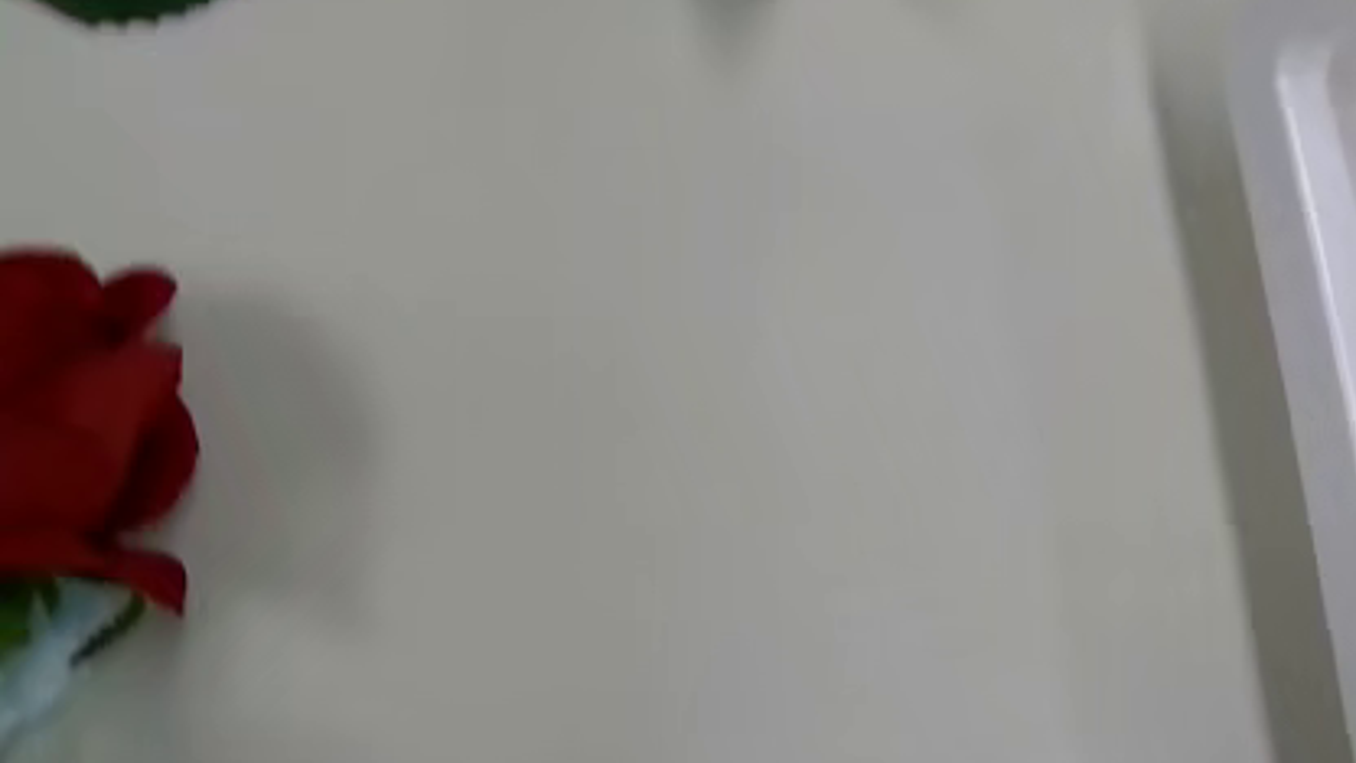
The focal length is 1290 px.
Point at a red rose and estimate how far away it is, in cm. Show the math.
Location: (96, 428)
Edges: (99, 282), (99, 578)
Span in pixels = 578 − 282 = 296 px
Actual span ≈ 6.4 cm
Depth = focal length × actual span ÷ span in pixels = 1290 × 6.4 ÷ 296 = 27.9 cm
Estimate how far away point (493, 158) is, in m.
0.316
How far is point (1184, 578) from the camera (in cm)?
30.2
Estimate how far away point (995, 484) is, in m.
0.304
